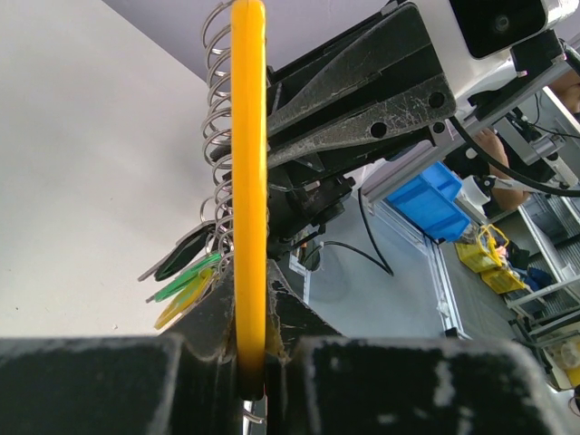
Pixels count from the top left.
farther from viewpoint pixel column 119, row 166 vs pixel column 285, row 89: pixel column 119, row 166
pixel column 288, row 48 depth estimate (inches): 28.9
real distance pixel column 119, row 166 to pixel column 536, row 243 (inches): 182.4
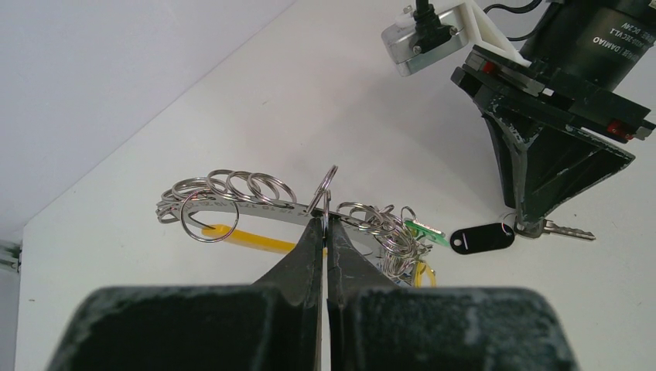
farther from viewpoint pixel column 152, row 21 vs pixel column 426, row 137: pixel column 152, row 21
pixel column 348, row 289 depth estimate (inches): 2.9
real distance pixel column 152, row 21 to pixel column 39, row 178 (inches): 12.2
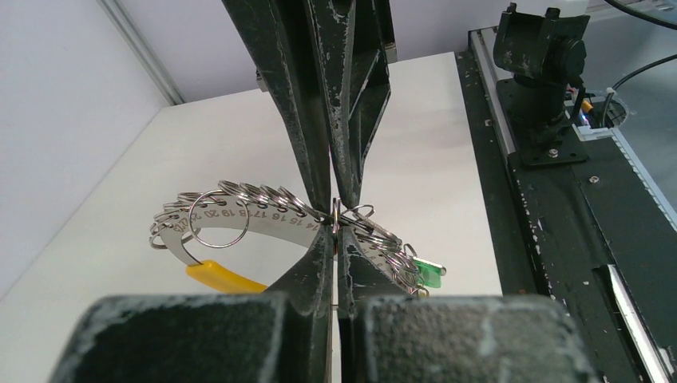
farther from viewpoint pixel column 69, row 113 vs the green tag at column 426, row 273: pixel column 69, row 113
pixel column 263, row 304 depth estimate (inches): 1.3
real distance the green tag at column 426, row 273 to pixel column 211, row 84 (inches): 33.1
